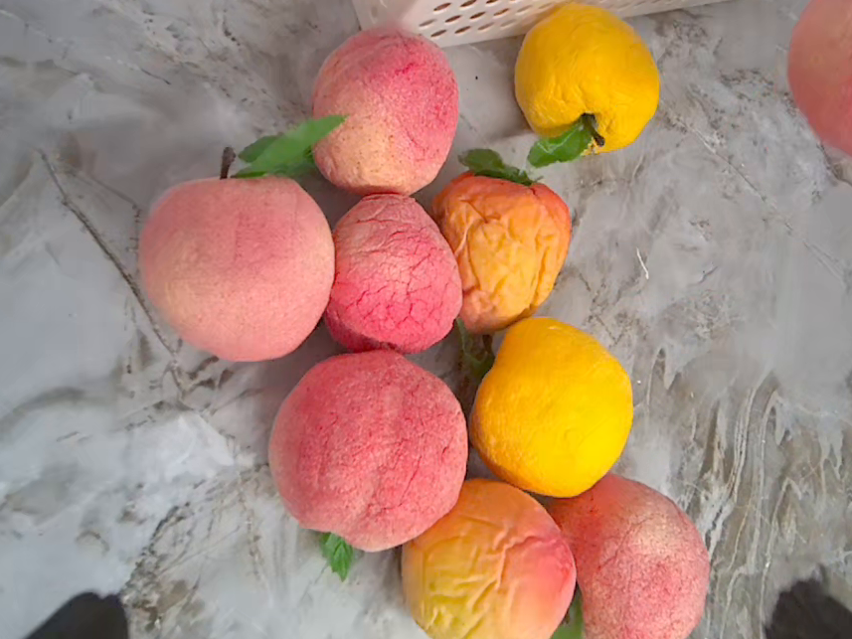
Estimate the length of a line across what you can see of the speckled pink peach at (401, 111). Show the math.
Physical size ~ 6.0 cm
Edge pixels: (312, 111), (457, 111)
Size in pixels = 457 - 312 = 145 px
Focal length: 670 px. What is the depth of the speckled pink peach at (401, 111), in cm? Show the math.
Depth = focal length * physical size / size in pixels = 670 * 6.0 / 145 = 27.7 cm
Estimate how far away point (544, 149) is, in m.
0.348
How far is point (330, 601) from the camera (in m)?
0.278
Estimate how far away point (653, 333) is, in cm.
38.7
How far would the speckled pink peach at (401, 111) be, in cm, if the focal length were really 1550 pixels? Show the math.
Depth = focal length * physical size / size in pixels = 1550 * 6.0 / 145 = 64.1 cm
